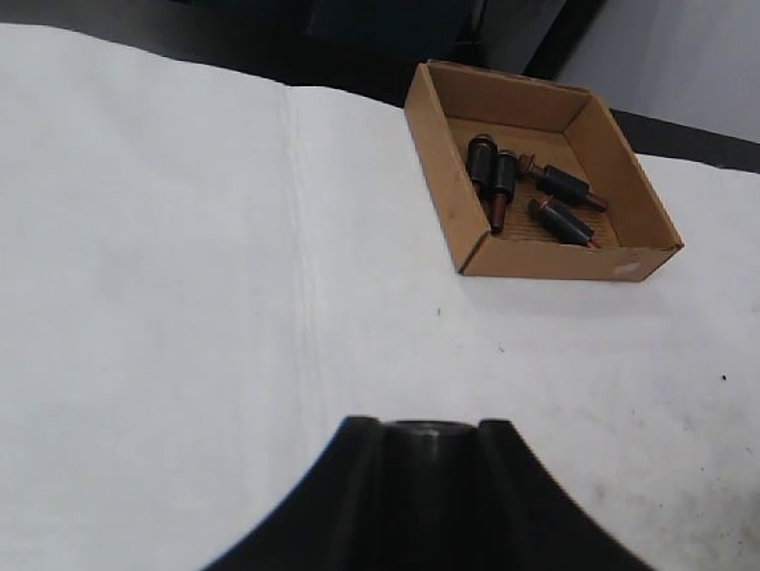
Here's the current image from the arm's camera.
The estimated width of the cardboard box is 16.4 cm.
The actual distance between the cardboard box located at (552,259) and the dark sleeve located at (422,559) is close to 31.2 cm.
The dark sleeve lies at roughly 10.7 cm from the camera.
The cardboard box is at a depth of 40.2 cm.
